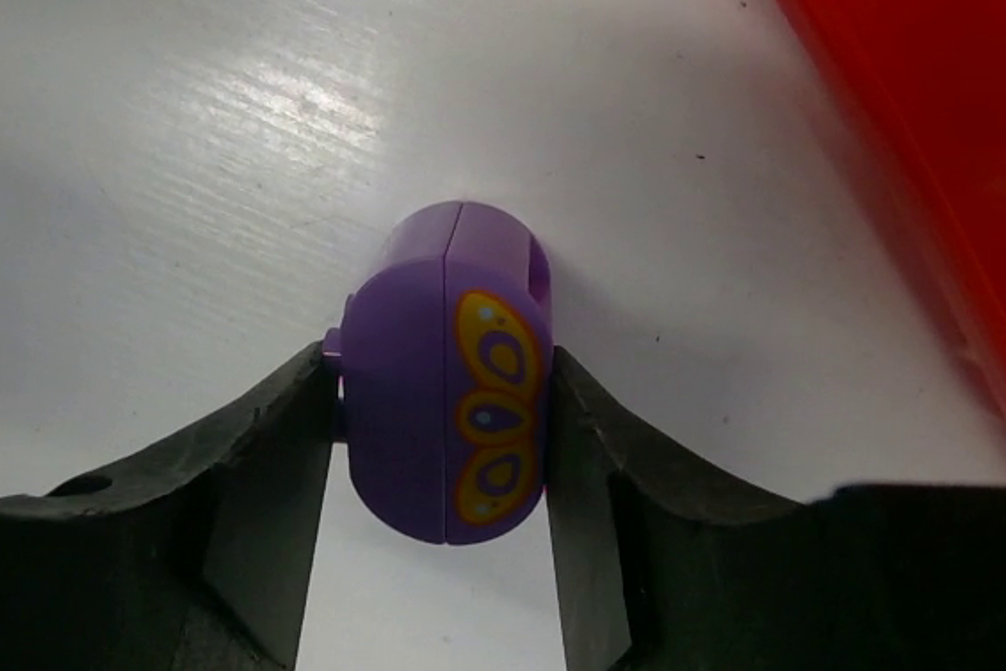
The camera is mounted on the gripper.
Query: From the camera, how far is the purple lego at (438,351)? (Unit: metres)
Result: About 0.124 m.
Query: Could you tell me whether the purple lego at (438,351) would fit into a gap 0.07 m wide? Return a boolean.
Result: True
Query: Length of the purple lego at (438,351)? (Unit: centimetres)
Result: About 6.7 cm.
